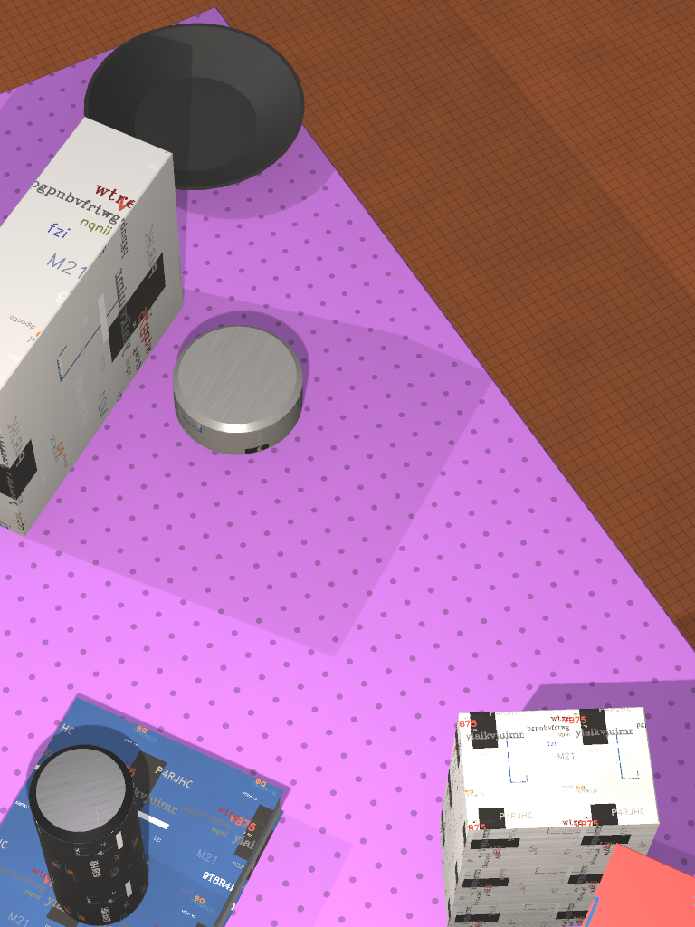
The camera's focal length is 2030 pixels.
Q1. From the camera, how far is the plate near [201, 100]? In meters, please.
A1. 1.48

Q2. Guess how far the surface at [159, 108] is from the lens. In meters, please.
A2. 1.48

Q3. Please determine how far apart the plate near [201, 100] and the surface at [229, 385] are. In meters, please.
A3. 0.27

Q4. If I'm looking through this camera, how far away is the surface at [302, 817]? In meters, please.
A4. 1.20

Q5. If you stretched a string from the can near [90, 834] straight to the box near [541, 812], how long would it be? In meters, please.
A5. 0.23

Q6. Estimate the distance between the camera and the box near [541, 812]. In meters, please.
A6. 1.03

